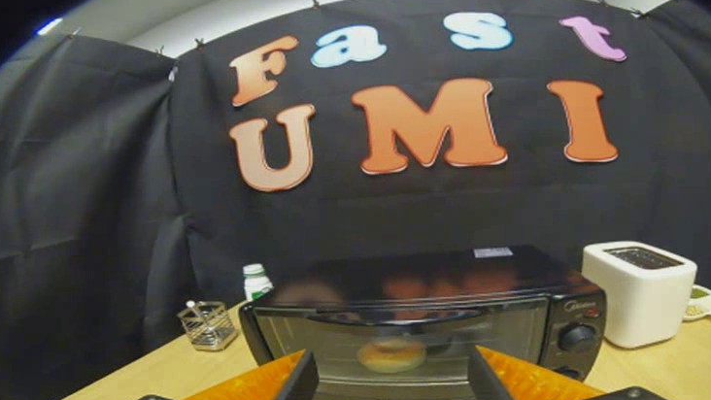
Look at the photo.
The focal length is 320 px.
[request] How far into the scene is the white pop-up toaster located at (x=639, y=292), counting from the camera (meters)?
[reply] The white pop-up toaster located at (x=639, y=292) sits about 0.256 m away.
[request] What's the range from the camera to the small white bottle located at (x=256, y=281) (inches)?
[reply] I'd estimate 20.3 in.
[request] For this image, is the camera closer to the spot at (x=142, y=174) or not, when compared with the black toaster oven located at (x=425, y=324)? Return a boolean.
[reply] False
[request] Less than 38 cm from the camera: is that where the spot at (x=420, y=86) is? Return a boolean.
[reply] False
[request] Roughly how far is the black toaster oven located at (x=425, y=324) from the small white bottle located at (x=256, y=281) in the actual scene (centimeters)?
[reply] Looks like 36.5 cm.
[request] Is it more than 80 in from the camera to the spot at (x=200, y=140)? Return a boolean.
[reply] False
